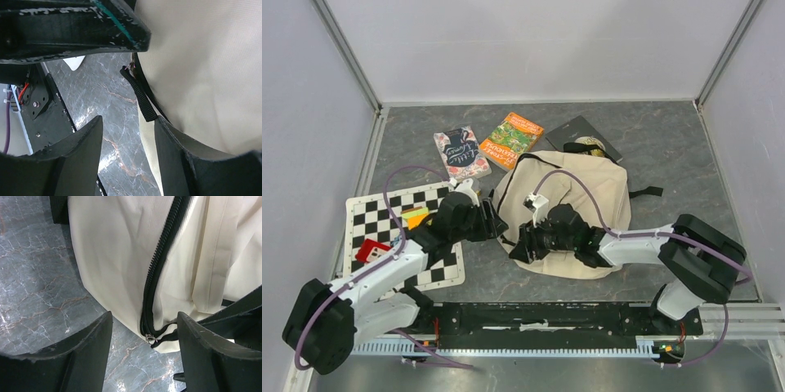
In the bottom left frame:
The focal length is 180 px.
From the tips of the fingers, how far forward along the approach axis is the black zipper at 163,257? Reply in plain English.
Answer:
The fingertips would draw even with the black zipper at 163,257 after a forward move of 0.9 centimetres.
What is the lateral distance, with direction, from the gripper tips to the black zipper at 163,257? Reply in plain English.
Answer:
Measured sideways from the fingers, the position of the black zipper at 163,257 is 1.2 centimetres right.
